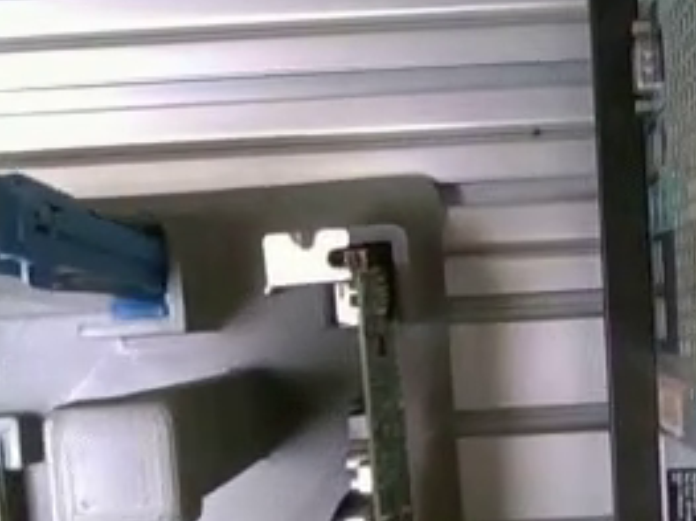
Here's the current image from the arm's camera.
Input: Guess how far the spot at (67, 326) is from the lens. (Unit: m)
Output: From where the picture was taken, the spot at (67, 326) is about 0.365 meters away.
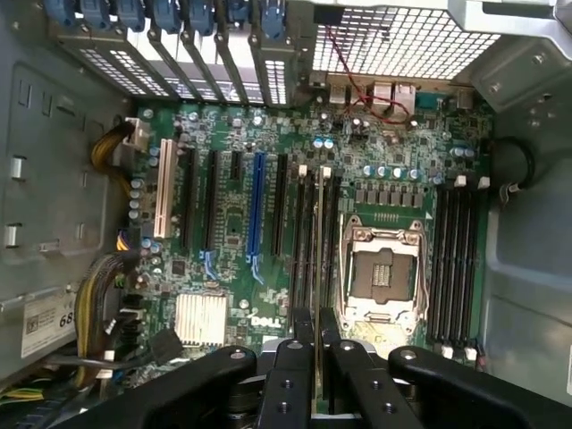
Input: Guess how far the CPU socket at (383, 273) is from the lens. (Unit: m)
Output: From where the picture was taken, the CPU socket at (383, 273) is about 0.311 meters away.
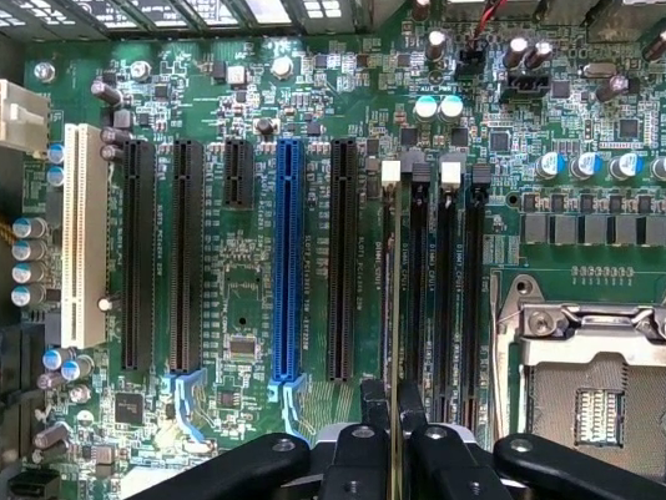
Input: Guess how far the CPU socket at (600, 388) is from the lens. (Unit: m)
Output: From where the picture was taken, the CPU socket at (600, 388) is about 0.172 meters away.
